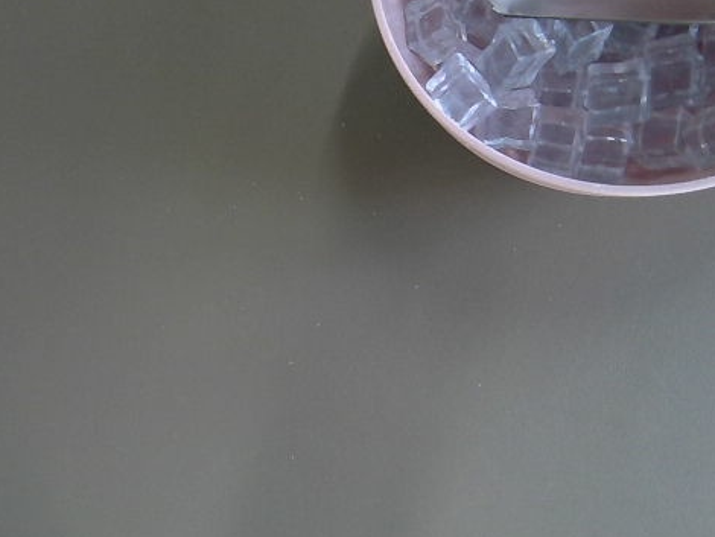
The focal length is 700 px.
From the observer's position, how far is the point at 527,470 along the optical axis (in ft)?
1.136

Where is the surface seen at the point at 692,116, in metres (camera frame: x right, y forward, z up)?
(0.136, 0.298, 0.062)

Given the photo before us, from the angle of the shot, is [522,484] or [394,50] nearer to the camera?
[394,50]

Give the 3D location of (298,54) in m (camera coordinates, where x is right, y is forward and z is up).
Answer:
(-0.032, 0.382, 0.116)

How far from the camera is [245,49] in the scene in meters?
0.386

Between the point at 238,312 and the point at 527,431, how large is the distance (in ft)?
0.519

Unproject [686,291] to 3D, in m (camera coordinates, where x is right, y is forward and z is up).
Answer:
(0.157, 0.347, -0.011)

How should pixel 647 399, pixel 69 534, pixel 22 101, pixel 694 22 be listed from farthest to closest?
pixel 22 101 → pixel 69 534 → pixel 647 399 → pixel 694 22

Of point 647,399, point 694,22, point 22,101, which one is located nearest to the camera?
point 694,22

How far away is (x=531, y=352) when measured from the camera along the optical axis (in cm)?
35.2

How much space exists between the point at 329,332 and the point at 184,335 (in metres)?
0.079

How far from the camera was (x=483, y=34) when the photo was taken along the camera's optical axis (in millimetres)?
309

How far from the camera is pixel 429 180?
0.367 m

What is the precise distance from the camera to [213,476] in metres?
0.363

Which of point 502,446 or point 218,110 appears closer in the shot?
point 502,446

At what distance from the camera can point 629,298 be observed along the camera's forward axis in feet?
1.148

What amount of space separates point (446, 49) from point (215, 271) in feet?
0.535

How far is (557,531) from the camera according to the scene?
1.121ft

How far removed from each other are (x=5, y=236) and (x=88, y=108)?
0.087 metres

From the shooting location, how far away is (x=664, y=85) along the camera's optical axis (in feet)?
0.992

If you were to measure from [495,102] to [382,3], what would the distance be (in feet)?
0.211

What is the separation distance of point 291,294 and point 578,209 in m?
0.151

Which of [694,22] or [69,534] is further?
[69,534]
